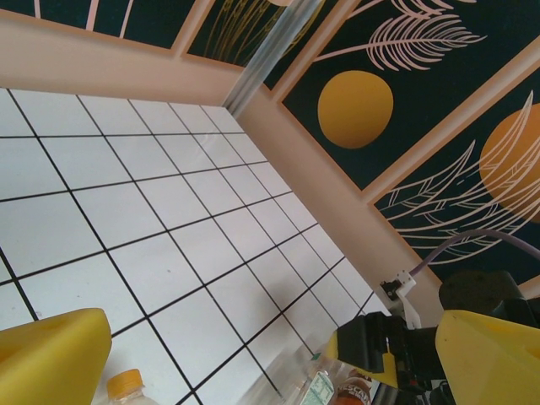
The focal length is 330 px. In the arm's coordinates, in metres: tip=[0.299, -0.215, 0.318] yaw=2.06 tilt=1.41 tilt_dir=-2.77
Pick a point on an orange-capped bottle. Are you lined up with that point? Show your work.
Orange-capped bottle: at (127, 387)
Going straight down, the gripper lands: below the image
Offset right in the image ≈ 0.031 m
Offset up in the image ≈ 0.083 m
Image right, in the arm's axes = (cos(yaw), sin(yaw)) = (cos(2.06), sin(2.06)) = (-0.470, 0.883)
Image up, in the arm's axes = (-sin(yaw), cos(yaw)) = (-0.883, -0.470)
Move = offset right × image right + offset up × image up = 0.031 × (-0.470, 0.883) + 0.083 × (-0.883, -0.470) = (-0.088, -0.012) m
Goal = tip + move = (0.299, -0.215) + (-0.088, -0.012) = (0.211, -0.227) m
Length of the move = √((-0.088)² + (-0.012)²) = 0.089 m
Lined up (within 0.02 m)? 0.089 ≥ 0.02, so no
